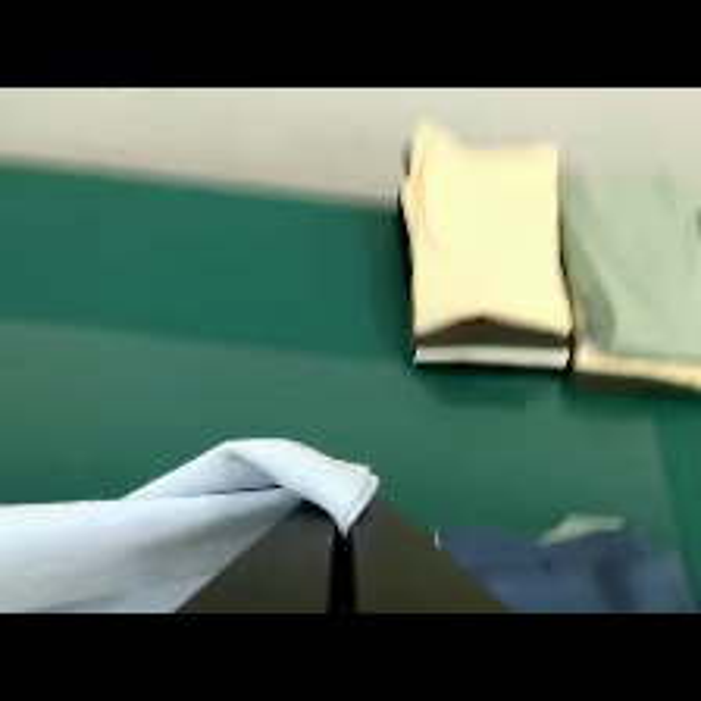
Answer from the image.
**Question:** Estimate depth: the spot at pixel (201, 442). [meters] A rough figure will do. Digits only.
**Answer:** 0.75

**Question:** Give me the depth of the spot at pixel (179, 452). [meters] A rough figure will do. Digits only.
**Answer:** 0.75

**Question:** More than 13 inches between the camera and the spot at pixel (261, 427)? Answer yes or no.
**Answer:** Yes

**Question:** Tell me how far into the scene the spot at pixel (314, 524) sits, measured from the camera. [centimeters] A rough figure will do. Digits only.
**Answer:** 14

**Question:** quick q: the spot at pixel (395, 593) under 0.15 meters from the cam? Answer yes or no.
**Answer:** Yes

